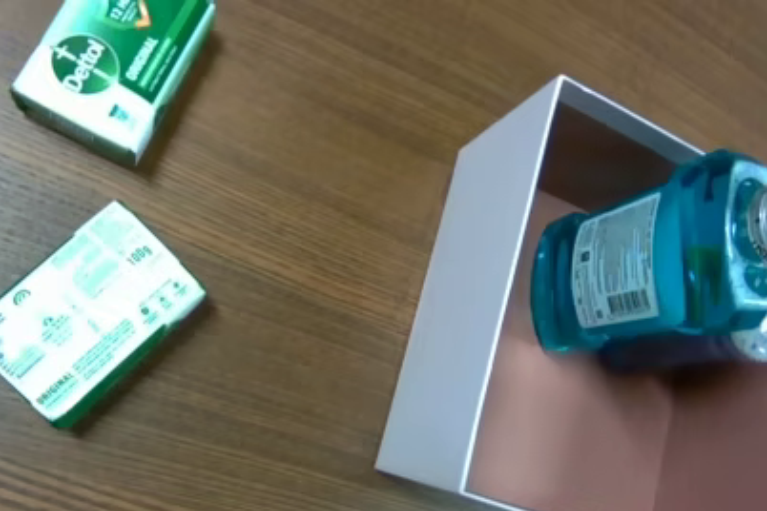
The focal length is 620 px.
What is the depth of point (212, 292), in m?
0.304
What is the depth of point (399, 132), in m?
0.347
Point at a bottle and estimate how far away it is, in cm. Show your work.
Pixel: (657, 265)
Edge pixels: (674, 173), (742, 328)
Size in the image = √((742 − 674)² + (328 − 173)²) = 169 px
Actual size ≈ 7.3 cm
Distance from the camera = focal length × actual size / size in the image = 620 × 7.3 / 169 = 26.8 cm
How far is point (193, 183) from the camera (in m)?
0.305
